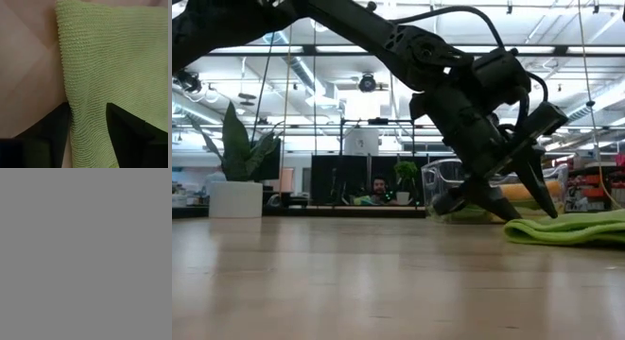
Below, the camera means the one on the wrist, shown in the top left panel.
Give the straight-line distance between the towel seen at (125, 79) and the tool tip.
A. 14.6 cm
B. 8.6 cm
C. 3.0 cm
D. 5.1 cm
D
